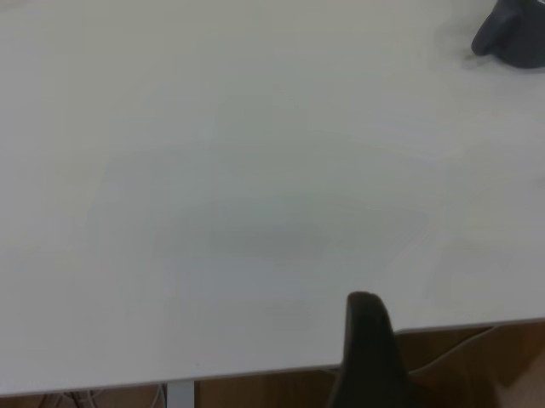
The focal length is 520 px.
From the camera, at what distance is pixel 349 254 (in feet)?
1.65

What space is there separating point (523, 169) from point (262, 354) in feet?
1.05

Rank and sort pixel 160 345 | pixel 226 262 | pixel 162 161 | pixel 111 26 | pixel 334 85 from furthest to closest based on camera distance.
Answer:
pixel 111 26 → pixel 334 85 → pixel 162 161 → pixel 226 262 → pixel 160 345

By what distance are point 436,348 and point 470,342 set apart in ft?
0.28

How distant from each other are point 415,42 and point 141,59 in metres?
0.32

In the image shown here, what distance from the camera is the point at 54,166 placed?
54.6 centimetres

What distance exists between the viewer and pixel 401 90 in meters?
0.58

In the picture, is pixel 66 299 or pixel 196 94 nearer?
pixel 66 299

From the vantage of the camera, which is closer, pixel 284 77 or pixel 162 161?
pixel 162 161

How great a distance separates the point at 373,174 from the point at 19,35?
1.457ft

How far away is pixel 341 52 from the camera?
0.60m

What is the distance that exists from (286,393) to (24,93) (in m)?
0.88

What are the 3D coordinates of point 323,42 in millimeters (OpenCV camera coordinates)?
(52, -196, 607)

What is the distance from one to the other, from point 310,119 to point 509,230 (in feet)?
0.75

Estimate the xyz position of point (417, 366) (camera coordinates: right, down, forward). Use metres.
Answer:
(0.339, 0.383, 1.281)

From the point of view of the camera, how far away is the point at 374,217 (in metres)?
0.52

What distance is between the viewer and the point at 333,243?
1.662 ft

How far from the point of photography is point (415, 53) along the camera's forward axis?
0.60m

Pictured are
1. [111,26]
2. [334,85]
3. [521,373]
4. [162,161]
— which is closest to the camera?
[162,161]

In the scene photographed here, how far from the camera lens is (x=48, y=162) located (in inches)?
21.58

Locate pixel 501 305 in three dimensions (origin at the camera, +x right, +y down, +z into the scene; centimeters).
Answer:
(20.4, 8.7, 48.0)

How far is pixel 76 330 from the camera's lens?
0.48 metres

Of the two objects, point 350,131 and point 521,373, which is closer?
point 350,131
